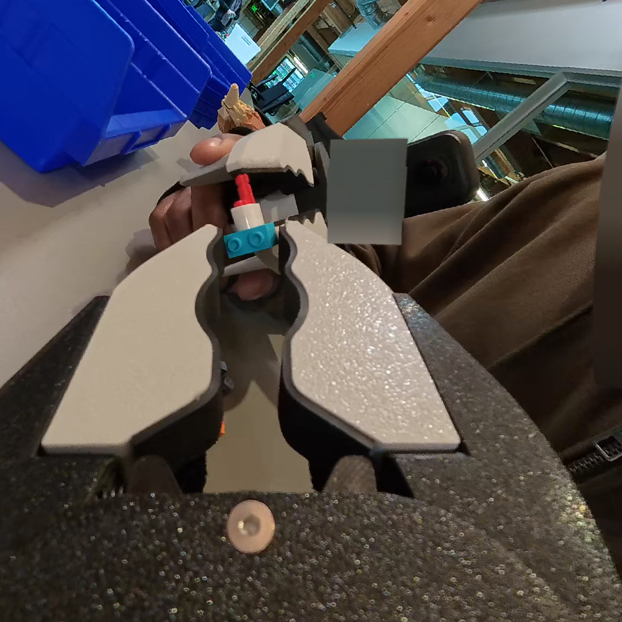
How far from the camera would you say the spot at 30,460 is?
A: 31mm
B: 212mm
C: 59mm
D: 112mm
C
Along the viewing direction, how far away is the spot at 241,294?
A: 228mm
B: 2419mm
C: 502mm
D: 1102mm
A
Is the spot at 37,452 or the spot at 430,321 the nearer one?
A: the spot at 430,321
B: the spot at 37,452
B
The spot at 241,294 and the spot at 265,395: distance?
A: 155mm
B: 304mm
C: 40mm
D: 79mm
D
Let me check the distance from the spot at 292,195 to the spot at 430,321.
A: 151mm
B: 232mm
A
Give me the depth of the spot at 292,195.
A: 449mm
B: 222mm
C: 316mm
B
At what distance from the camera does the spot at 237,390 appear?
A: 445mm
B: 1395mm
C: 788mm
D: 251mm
D
